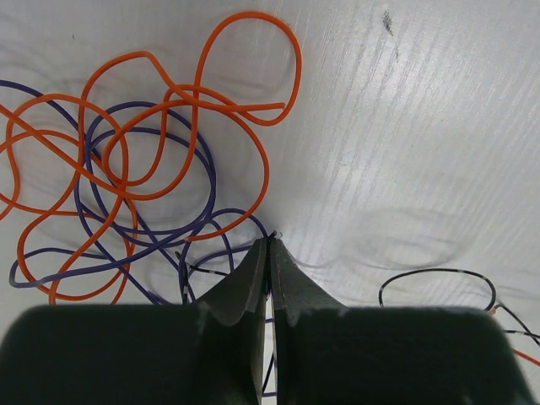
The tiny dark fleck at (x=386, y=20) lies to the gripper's right.
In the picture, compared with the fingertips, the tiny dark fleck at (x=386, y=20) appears higher.
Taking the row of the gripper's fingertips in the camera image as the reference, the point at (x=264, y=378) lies below it.
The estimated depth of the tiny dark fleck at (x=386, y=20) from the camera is 4 inches.
